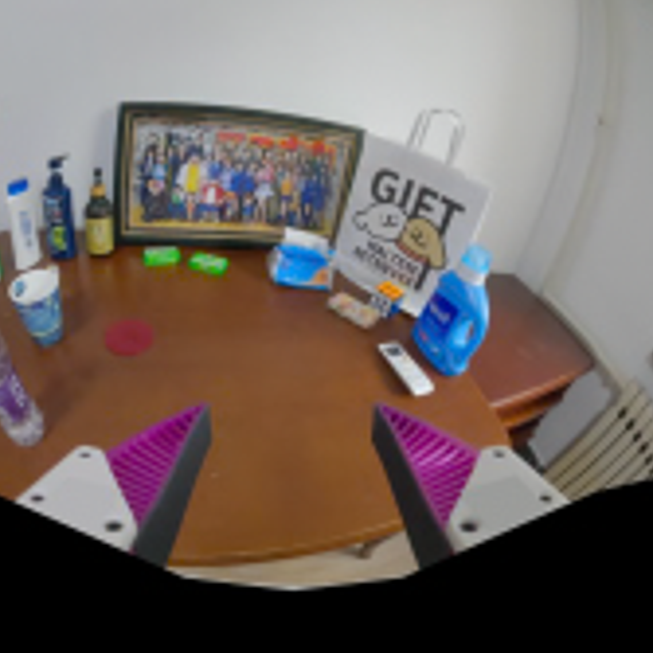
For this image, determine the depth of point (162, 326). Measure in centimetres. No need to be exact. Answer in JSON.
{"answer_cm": 55}

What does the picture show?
A gripper with purple ridged fingers reaches over a brown table holding bottles, a paper cup, a framed group photo and a gift bag.

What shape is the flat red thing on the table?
Round, like a disc

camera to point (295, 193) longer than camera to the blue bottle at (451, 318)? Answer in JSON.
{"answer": true}

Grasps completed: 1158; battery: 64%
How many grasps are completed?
1158 grasps have been completed.

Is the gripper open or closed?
Open

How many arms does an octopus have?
Eight arms

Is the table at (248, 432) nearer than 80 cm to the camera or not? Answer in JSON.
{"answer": true}

